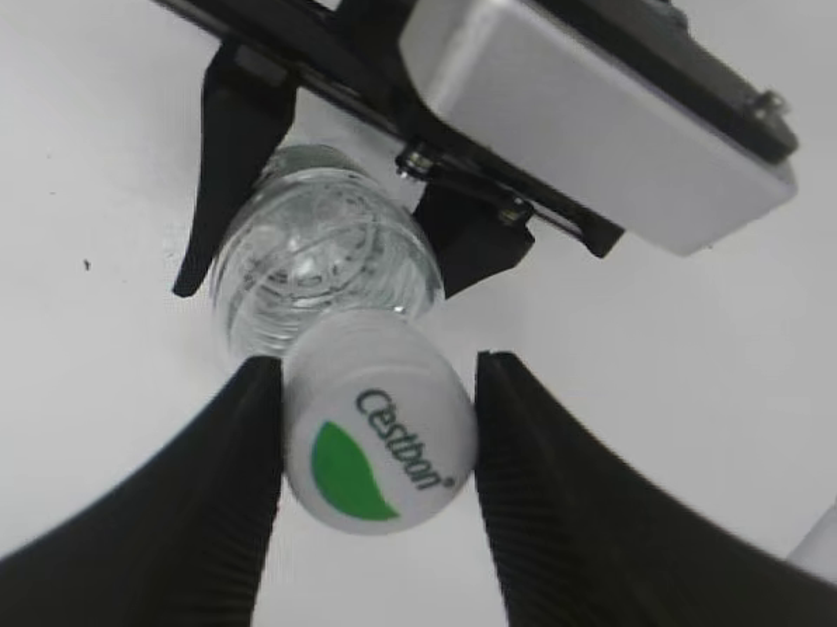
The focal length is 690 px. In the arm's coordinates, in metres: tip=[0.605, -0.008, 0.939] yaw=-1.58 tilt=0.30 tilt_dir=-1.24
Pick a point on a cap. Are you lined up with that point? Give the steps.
Cap: pixel (377, 442)
Where the gripper would land: (384, 409)
Error right in the picture ≈ -0.007 m
Error up in the picture ≈ 0.005 m (as if seen from straight overhead; perspective puts the point's pixel below the landing spot)
Picture right, in the arm's axes = (cos(yaw), sin(yaw)) = (cos(-1.58), sin(-1.58)) = (-0.009, -1.000)
Picture up, in the arm's axes = (-sin(yaw), cos(yaw)) = (1.000, -0.009)
Move = error right · picture right + error up · picture up = -0.007 · (-0.009, -1.000) + 0.005 · (1.000, -0.009) = (0.005, 0.007) m
Goal = tip + move = (0.605, -0.008) + (0.005, 0.007) = (0.610, -0.001) m
Length of the move = √(0.005² + 0.007²) = 0.009 m
Lined up (within 0.02 m)? 0.009 < 0.02, so yes
